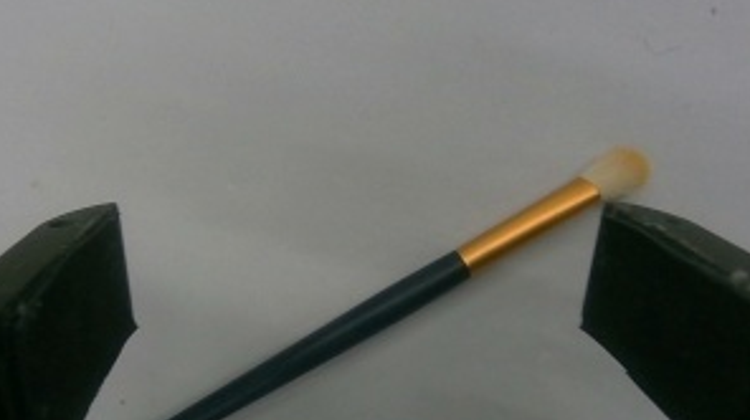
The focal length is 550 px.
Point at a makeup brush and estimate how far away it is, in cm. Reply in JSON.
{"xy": [611, 175], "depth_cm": 12.7}
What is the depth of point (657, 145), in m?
0.13
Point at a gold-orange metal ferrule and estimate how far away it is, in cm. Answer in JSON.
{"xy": [573, 198], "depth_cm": 12.7}
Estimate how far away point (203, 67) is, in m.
0.14
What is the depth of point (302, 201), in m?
0.14
